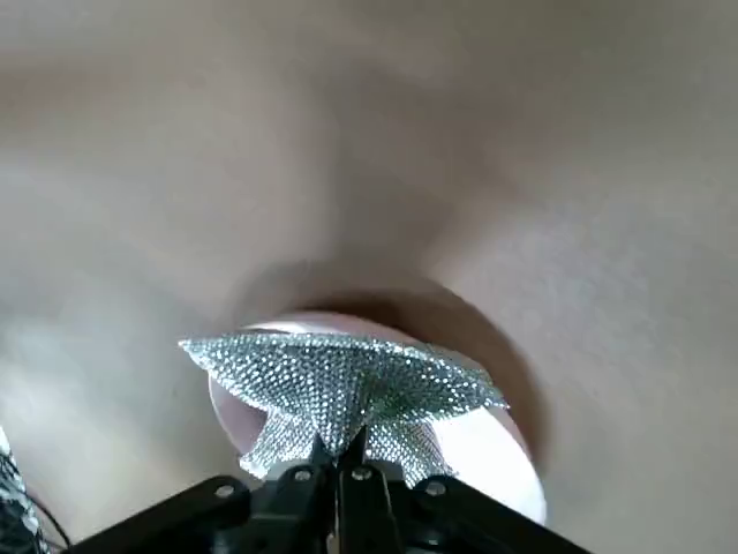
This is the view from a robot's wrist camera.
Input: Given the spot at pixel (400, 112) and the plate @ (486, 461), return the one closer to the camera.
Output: The spot at pixel (400, 112)
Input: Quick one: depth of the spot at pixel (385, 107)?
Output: Approx. 15.4 cm
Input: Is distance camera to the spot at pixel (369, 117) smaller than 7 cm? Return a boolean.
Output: False
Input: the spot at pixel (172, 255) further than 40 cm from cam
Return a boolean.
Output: False
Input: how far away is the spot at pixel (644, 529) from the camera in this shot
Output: Approx. 21.7 cm
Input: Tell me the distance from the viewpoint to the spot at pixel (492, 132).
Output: Approx. 14.5 cm
